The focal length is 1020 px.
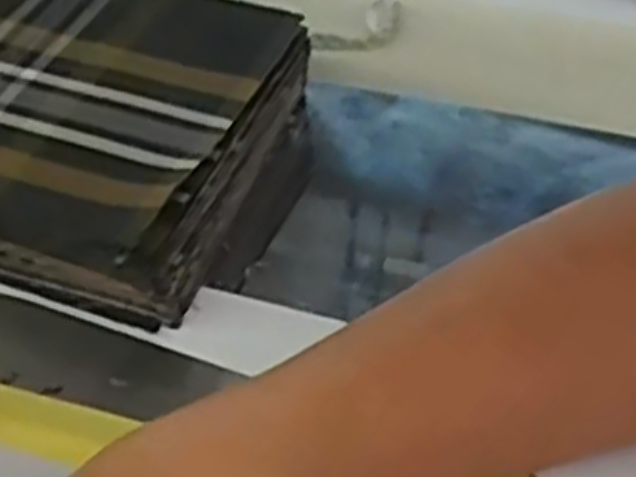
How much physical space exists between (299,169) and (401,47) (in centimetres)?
10.7

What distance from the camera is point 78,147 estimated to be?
15.94 inches

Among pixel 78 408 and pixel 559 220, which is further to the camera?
pixel 78 408

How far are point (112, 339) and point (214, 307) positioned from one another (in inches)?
1.63

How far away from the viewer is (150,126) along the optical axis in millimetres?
408

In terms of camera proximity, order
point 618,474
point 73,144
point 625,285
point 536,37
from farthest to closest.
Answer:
1. point 536,37
2. point 73,144
3. point 618,474
4. point 625,285

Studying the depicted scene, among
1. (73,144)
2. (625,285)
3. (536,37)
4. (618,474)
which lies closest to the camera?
(625,285)

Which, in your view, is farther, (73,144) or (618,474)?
(73,144)

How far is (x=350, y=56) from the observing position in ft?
1.758

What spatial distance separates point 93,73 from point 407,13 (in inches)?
7.26

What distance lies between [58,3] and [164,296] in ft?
0.536

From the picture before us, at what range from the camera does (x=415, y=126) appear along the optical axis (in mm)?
471

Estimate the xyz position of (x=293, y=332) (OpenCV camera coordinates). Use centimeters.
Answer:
(-1.0, 3.6, 39.3)

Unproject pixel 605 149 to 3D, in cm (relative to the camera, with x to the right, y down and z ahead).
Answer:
(12.9, -4.0, 46.1)

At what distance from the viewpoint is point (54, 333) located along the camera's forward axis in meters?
0.399

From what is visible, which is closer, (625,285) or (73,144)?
(625,285)

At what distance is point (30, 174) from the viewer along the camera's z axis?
39.2cm

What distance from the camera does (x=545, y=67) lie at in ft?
1.722

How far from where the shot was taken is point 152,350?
39.2 centimetres

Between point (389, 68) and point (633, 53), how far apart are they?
0.412 feet

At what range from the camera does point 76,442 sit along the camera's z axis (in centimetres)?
36.3

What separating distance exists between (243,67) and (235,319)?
0.348 ft

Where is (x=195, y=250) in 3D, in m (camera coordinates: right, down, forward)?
(-0.047, 0.005, 0.400)
